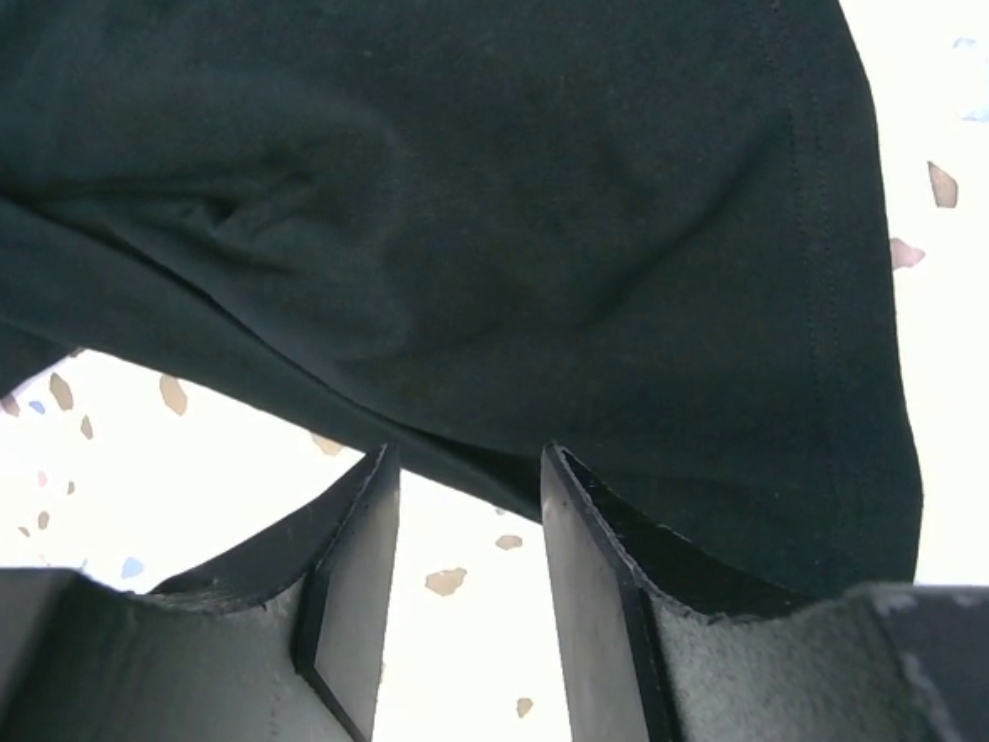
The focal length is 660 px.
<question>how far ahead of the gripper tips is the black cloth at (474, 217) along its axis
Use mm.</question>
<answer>88 mm</answer>
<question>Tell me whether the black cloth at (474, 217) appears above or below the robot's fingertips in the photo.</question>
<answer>above</answer>
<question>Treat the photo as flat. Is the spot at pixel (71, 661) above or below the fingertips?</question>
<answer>below</answer>
